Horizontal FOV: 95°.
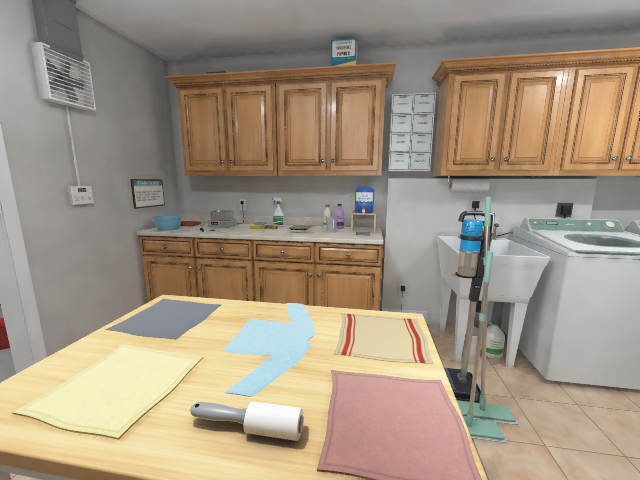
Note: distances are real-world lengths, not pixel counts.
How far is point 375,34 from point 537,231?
1949 mm

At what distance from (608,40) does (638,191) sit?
117.8 cm

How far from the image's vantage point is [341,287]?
2264mm

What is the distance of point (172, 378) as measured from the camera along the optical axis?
696 millimetres

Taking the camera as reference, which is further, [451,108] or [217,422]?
[451,108]

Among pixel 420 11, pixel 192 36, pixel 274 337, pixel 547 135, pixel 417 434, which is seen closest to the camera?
pixel 417 434

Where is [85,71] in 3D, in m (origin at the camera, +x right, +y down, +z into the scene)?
(-1.568, -1.127, 1.949)

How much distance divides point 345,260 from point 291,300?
0.557 m

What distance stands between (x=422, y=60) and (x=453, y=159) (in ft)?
2.973

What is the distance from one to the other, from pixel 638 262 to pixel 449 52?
1958mm

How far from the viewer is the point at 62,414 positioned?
0.587 m

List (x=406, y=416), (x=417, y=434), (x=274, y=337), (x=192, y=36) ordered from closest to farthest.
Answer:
1. (x=417, y=434)
2. (x=406, y=416)
3. (x=274, y=337)
4. (x=192, y=36)

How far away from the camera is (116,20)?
2.064 metres

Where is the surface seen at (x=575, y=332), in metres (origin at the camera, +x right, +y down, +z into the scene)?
(1.633, 0.591, 1.863)

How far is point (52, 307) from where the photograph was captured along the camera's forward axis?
6.024 feet

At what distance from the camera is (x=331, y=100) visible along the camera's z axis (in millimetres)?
2273

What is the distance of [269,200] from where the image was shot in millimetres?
2854

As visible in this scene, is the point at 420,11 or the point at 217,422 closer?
the point at 217,422

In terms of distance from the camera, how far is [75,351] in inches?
32.01

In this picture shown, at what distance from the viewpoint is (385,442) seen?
52.9 centimetres

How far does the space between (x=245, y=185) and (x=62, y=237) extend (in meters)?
1.450

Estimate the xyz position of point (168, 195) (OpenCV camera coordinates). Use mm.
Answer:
(-1484, -436, 2855)

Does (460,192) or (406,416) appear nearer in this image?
(406,416)
